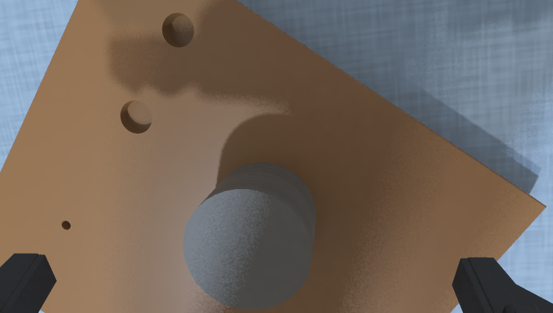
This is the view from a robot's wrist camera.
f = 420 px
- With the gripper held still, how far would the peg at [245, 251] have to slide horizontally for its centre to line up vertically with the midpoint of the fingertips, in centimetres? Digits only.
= 1.6
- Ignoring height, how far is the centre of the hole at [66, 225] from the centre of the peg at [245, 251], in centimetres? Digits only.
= 9.9
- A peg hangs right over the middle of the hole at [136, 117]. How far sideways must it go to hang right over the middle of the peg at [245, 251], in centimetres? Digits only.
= 7.2
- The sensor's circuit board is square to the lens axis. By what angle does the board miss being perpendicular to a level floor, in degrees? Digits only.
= 75
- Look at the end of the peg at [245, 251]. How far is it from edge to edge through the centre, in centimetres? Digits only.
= 4.8
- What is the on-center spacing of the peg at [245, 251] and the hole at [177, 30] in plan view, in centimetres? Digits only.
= 8.7
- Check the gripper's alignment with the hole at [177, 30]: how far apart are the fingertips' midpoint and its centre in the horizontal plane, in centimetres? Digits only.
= 8.0
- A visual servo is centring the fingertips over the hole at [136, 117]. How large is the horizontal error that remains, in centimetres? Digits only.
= 7.3
